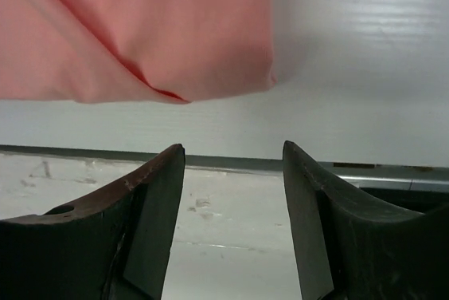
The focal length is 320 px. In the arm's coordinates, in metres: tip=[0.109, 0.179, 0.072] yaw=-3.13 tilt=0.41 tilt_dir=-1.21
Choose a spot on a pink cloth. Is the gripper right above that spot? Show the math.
Pink cloth: pixel (111, 9)
Where the gripper would land: (248, 99)
Gap right in the image ≈ -0.059 m
Gap up in the image ≈ 0.061 m
Image right, in the arm's axes = (cos(yaw), sin(yaw)) = (cos(-3.13), sin(-3.13)) = (-1.000, -0.012)
Image up, in the arm's axes = (-sin(yaw), cos(yaw)) = (0.012, -1.000)
Move = gap right * image right + gap up * image up = -0.059 * (-1.000, -0.012) + 0.061 * (0.012, -1.000) = (0.060, -0.060) m
Goal = tip + move = (0.109, 0.179) + (0.060, -0.060) = (0.169, 0.119) m
Distance to move = sqrt(0.060^2 + (-0.060)^2) = 0.085 m
Lined up (within 0.02 m)? 0.085 >= 0.02, so no
